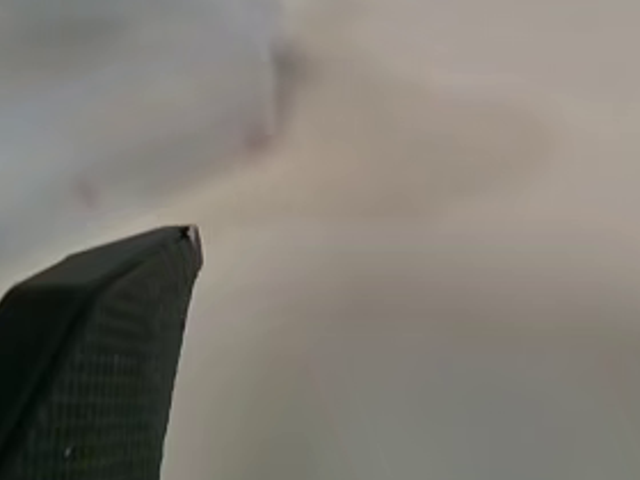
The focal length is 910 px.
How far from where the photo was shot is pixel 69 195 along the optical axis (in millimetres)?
246

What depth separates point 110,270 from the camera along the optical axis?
8.3 cm

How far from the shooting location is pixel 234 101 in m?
0.258

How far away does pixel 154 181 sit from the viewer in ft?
0.850

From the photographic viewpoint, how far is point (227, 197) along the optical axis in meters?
0.257

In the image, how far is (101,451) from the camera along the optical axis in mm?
77

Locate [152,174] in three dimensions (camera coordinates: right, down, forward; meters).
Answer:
(-0.046, -0.019, 0.258)

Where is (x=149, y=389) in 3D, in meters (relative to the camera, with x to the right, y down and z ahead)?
(-0.016, 0.014, 0.090)

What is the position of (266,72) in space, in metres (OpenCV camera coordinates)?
(-0.015, -0.048, 0.258)

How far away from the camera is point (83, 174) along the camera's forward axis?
244 millimetres

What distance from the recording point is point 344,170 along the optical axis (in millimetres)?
262

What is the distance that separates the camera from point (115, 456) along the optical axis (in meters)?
0.080
